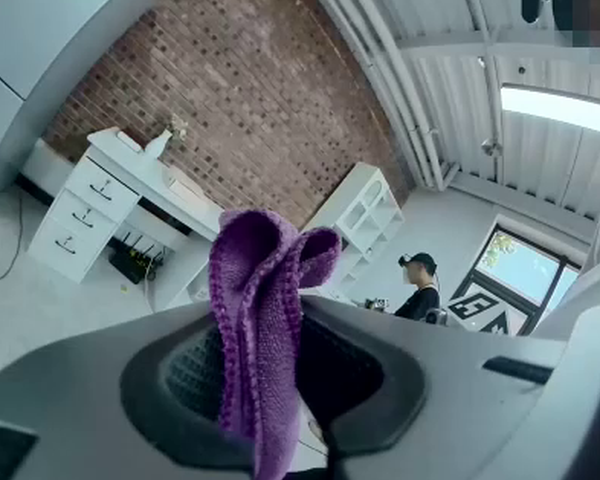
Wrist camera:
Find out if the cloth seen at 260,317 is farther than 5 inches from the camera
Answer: no
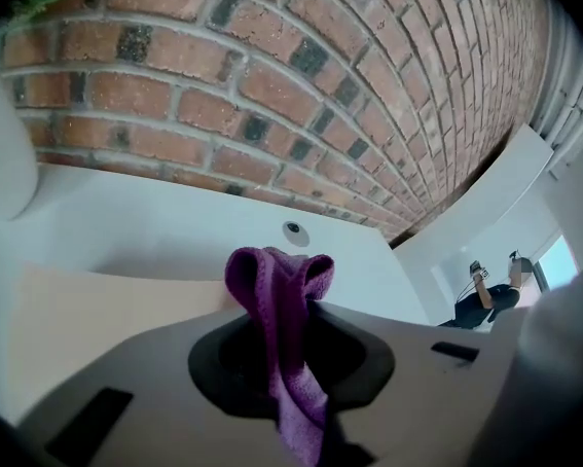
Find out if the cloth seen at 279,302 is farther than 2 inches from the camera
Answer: yes
